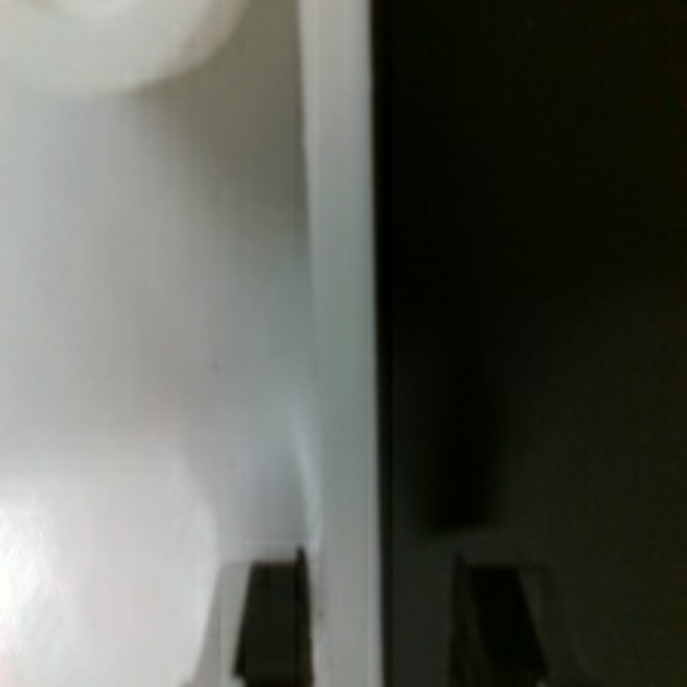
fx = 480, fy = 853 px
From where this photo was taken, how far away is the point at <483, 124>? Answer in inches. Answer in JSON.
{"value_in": 4.0}
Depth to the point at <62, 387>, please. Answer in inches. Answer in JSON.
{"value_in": 4.5}
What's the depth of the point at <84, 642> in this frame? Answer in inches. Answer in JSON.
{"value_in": 4.9}
